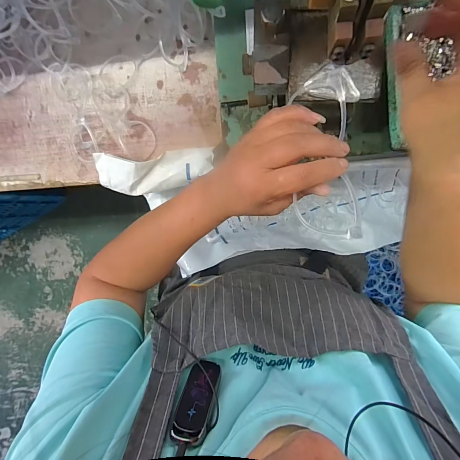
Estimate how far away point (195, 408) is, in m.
0.227
